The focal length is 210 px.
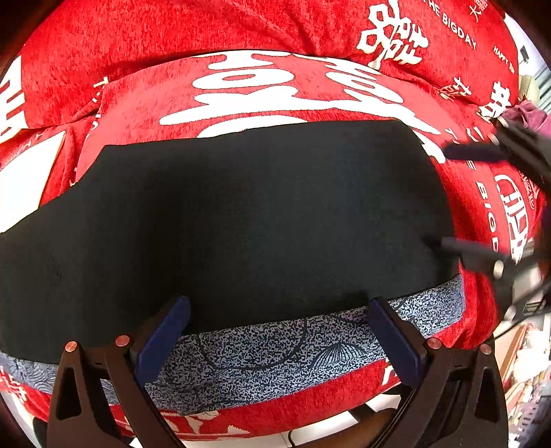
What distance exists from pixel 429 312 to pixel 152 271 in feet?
0.573

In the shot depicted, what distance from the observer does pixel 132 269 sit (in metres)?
0.102

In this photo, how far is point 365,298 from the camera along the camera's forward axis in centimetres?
10.8

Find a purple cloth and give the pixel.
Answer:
[527, 114]

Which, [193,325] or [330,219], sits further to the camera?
[330,219]

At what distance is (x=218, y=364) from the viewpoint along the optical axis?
92mm

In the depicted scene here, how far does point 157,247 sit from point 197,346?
0.059 meters

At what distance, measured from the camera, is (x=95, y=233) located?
10.9cm

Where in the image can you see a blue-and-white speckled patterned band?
(276, 348)

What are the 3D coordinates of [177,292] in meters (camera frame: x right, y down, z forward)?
(-0.052, 0.031, 0.102)

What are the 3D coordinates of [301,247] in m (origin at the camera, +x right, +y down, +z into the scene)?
(0.013, 0.007, 0.113)

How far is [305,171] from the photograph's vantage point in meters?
0.126

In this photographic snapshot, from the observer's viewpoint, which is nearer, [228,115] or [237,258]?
[237,258]

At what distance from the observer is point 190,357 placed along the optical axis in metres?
0.091

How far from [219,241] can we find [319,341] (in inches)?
2.97

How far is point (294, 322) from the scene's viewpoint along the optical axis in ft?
0.334

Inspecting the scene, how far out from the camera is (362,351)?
0.327 feet

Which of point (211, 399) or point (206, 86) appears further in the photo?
point (206, 86)

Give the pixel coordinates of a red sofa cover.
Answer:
(193, 41)

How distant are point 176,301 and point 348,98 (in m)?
0.294
